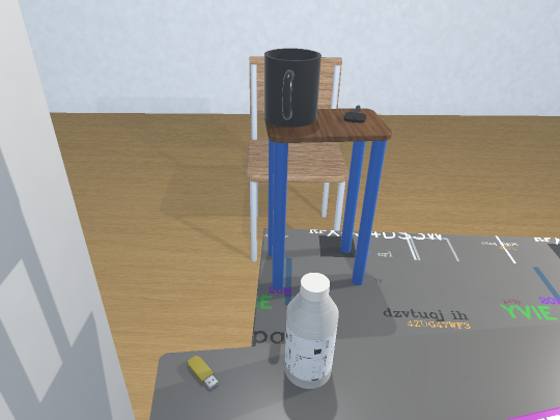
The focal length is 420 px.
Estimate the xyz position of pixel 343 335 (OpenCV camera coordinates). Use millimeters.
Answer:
(84, 165, 553)

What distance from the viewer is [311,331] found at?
0.434 metres

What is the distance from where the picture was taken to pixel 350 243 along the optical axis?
2.264 feet

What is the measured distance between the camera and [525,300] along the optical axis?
61.6 centimetres

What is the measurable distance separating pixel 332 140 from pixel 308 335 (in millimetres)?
225

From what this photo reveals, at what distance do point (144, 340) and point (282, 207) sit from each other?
1263mm

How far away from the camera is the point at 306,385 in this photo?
482mm

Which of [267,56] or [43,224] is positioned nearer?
[267,56]

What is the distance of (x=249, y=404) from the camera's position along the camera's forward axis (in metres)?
0.467

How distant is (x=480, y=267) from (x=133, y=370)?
1251 mm

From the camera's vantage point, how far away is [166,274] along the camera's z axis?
6.243ft

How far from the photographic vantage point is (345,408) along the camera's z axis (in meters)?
0.467

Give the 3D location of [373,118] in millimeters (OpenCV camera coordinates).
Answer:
(123, -120, 549)

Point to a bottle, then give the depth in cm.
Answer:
(310,333), 43.6 cm

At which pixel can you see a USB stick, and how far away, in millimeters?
[202, 371], 493 millimeters

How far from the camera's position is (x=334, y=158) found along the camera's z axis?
1904mm

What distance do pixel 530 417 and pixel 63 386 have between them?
716 millimetres

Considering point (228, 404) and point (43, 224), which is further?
point (43, 224)

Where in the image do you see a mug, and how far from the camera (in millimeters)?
(301,88), 494 millimeters
